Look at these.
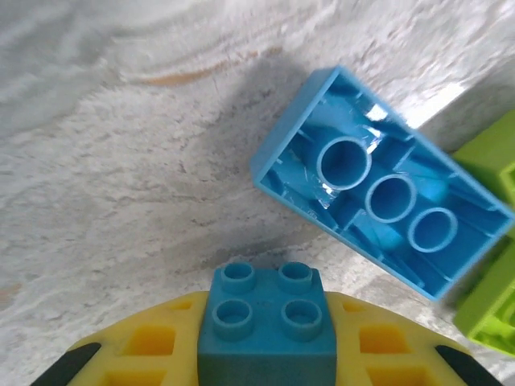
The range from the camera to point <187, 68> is 84 mm.
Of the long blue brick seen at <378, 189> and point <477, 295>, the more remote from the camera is point <477, 295>.
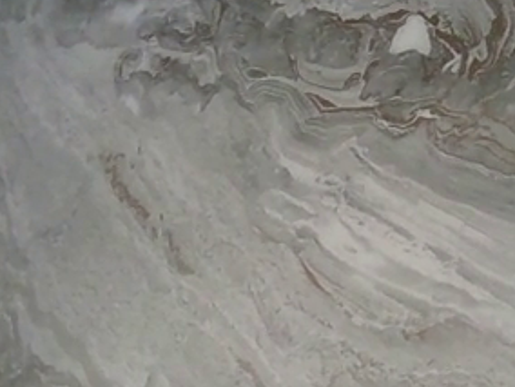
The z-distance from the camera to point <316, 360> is 306 mm.
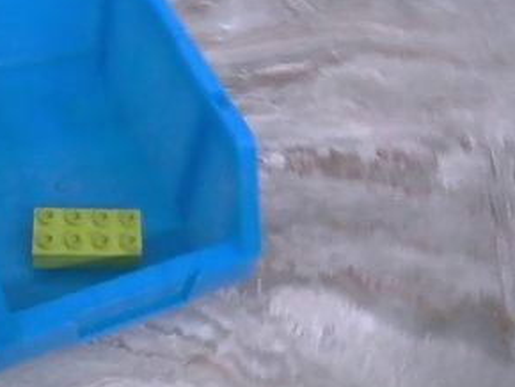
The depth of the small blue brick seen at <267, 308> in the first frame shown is 78 mm.
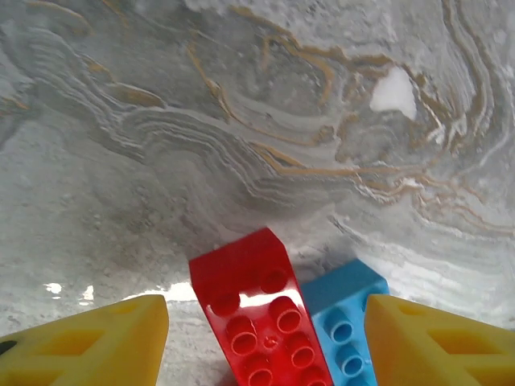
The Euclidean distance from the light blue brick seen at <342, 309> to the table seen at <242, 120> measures 75 mm.
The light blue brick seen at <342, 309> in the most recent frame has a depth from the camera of 113 mm.
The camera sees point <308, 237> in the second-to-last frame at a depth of 474 mm.
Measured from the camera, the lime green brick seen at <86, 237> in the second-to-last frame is 408 mm away.
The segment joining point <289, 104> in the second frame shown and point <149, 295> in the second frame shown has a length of 133 mm.
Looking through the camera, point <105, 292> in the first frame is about 104 mm away.
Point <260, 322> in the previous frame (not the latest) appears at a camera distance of 428 mm.
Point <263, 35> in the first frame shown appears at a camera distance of 83 mm.
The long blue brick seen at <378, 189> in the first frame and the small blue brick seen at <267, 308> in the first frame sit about 43 mm from each other.
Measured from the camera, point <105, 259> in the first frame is 100 mm away.
